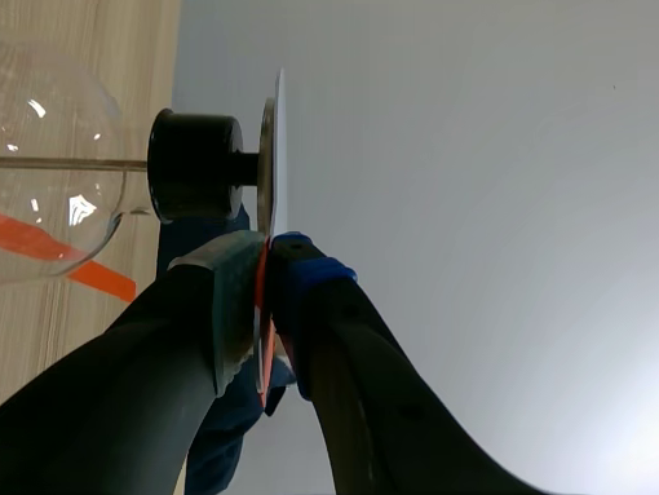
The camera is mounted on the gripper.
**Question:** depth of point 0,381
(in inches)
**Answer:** about 10.7 inches

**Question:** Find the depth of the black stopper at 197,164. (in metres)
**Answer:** about 0.163 metres

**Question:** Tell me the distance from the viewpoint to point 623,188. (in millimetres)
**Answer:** about 1026 millimetres

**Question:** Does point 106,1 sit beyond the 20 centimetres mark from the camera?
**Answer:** yes

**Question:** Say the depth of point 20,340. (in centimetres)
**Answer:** about 29.1 centimetres

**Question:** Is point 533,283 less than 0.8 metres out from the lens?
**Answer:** no

